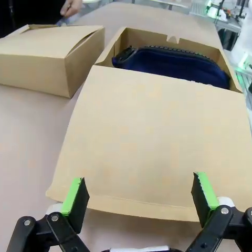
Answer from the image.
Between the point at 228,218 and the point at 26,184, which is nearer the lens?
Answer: The point at 228,218.
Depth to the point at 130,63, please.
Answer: 299 mm.
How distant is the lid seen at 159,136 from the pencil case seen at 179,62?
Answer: 159 mm.
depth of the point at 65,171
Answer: 191 mm.
